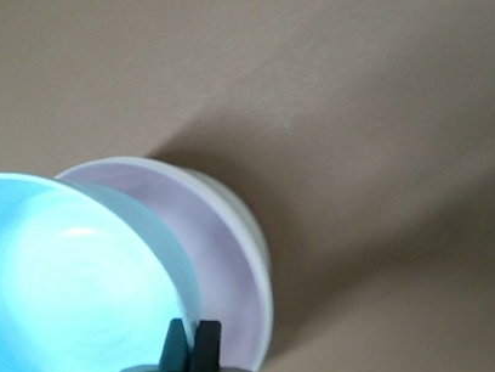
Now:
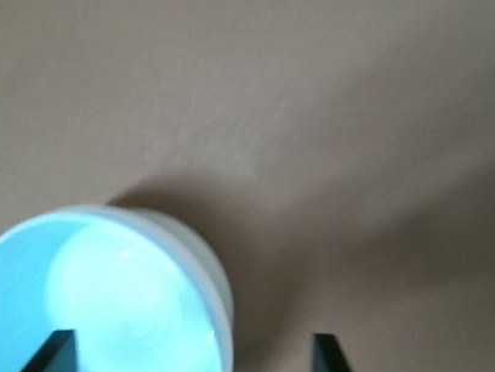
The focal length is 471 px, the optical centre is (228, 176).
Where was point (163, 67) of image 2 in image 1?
[195, 15]
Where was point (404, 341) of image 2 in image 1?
[454, 300]
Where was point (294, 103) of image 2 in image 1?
[334, 48]
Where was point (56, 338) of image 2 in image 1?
on the gripper
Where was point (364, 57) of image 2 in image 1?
out of view
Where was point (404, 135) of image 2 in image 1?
[455, 78]
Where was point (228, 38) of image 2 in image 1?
out of view
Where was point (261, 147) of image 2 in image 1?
[299, 96]
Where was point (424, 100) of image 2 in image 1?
[477, 38]
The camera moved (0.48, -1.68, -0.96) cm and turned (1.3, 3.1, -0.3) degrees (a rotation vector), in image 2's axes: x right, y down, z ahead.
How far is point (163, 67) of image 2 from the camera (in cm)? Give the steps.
In image 1: (195, 15)
Lens distortion: small
Corrected for the turn = (195, 15) rotated by (-1.3, -3.1, 0.3) degrees = (170, 26)
Shift in y = 26 - 67 = -41 px
Pixels from centre = 26 - 176 = -150 px
Depth = (focal length * move down - pixels from centre * move ahead) / shift = (471 * (-1.68) - (-150) * (-0.96)) / (-41) = (-791.28 - 144) / (-41) = -935.28 / (-41) = 22.8 cm
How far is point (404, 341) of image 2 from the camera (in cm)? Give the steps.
In image 1: (454, 300)
Lens distortion: small
Corrected for the turn = (454, 300) rotated by (-1.3, -3.1, 0.3) degrees = (424, 309)
Shift in y = 309 - 341 = -32 px
Pixels from centre = 309 - 176 = 133 px
Depth = (focal length * move down - pixels from centre * move ahead) / shift = (471 * (-1.68) - 133 * (-0.96)) / (-32) = (-791.28 - (-127.68)) / (-32) = -663.6 / (-32) = 20.7 cm
